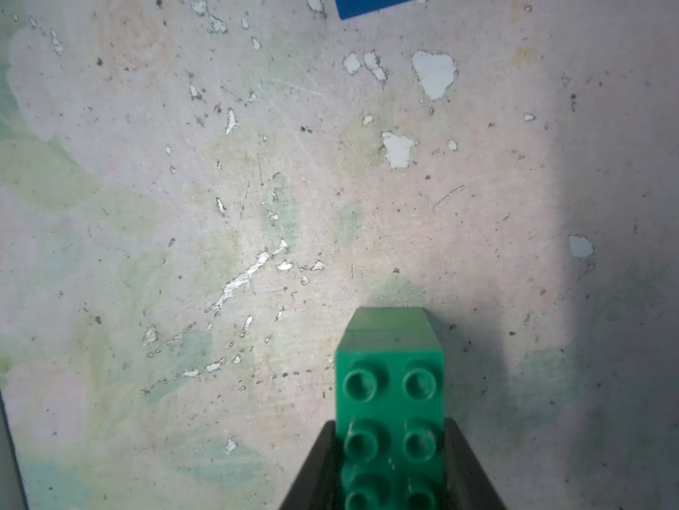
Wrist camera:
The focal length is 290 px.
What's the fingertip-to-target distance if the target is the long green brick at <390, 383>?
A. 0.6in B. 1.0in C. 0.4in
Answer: B.
